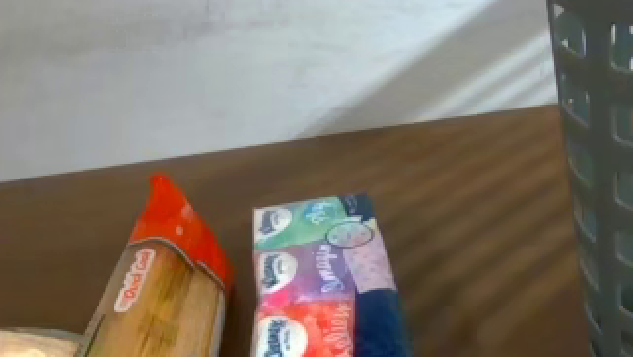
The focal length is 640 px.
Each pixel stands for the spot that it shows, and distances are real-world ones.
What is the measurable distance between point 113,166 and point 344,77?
0.252 meters

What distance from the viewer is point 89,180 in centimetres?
64.3

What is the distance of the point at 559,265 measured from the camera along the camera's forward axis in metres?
0.391

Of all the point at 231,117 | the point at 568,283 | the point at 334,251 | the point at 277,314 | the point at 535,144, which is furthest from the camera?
the point at 231,117

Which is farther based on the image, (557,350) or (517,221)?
(517,221)

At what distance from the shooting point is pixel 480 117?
0.606m

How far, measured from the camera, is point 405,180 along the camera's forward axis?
525mm

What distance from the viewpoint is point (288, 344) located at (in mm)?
291

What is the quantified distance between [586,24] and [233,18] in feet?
1.467

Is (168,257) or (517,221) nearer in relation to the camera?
(168,257)

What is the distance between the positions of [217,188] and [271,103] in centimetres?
10.4

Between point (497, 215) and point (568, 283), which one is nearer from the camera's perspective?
point (568, 283)

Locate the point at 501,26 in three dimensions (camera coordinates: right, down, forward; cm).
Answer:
(16.7, -13.6, 57.5)

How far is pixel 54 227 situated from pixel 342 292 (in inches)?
13.59

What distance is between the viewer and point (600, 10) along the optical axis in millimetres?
173

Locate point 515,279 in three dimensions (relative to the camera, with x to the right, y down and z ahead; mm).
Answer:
(123, 62, 387)

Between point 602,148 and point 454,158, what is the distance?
13.64 inches

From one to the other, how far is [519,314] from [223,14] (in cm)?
37.7

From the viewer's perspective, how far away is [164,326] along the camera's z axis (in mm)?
335

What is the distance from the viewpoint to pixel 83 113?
63.9cm

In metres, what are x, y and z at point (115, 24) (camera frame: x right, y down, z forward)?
(-0.181, -0.138, 0.598)

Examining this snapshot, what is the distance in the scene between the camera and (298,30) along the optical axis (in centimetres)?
58.9

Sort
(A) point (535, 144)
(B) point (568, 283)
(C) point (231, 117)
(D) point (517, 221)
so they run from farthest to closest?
1. (C) point (231, 117)
2. (A) point (535, 144)
3. (D) point (517, 221)
4. (B) point (568, 283)
